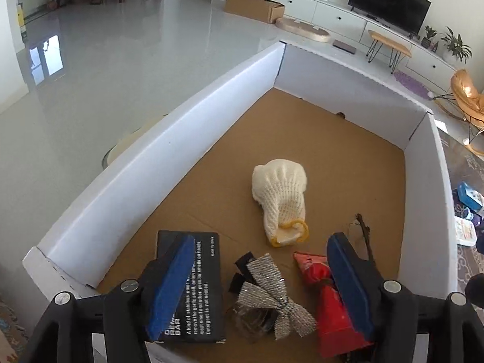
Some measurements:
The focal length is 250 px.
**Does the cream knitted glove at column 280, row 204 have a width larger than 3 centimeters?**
yep

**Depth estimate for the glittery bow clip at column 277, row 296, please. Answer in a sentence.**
From where the picture was taken, the glittery bow clip at column 277, row 296 is about 18.7 centimeters away.

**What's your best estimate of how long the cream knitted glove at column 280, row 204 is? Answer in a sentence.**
The real-world length of the cream knitted glove at column 280, row 204 comes to approximately 9.9 centimeters.

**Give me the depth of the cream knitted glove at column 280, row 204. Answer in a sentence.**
The camera is separated from the cream knitted glove at column 280, row 204 by 26.7 centimeters.

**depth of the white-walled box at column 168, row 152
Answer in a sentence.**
Along the camera's viewing axis, the white-walled box at column 168, row 152 is 24.1 centimeters out.

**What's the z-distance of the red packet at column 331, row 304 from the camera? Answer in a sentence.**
The camera is separated from the red packet at column 331, row 304 by 19.0 centimeters.

